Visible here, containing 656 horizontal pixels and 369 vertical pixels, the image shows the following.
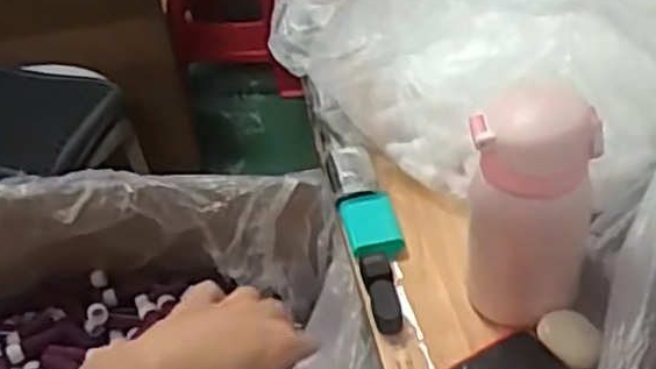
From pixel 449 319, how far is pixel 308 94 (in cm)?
29.1

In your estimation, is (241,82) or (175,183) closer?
(175,183)

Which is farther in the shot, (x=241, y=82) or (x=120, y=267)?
(x=241, y=82)

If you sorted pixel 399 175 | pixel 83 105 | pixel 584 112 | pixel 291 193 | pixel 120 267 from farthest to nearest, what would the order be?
1. pixel 83 105
2. pixel 120 267
3. pixel 291 193
4. pixel 399 175
5. pixel 584 112

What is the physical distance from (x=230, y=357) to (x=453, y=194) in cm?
30.3

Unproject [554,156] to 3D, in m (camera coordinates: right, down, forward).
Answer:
(0.136, -0.017, 0.479)

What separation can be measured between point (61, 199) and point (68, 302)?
141 millimetres

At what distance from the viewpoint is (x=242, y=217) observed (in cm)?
87.3

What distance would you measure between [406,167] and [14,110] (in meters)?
1.02

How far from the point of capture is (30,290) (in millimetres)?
1044

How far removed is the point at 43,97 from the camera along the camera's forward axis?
57.20 inches

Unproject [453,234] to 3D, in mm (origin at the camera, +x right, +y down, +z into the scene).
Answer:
(105, 42, 668)

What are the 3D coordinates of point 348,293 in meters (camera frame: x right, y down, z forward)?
(0.019, 0.104, 0.762)

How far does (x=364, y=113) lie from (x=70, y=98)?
83.5cm

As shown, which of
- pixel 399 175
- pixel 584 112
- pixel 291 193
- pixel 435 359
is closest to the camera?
pixel 584 112

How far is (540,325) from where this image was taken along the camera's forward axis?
54.2cm

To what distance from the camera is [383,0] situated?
63.8 cm

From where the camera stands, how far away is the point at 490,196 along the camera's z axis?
52.5 cm

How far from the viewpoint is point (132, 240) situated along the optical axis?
3.116 ft

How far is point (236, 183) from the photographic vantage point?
0.87m

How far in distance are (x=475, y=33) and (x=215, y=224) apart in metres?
0.36

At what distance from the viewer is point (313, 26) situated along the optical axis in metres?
0.73

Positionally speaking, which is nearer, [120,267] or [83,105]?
[120,267]
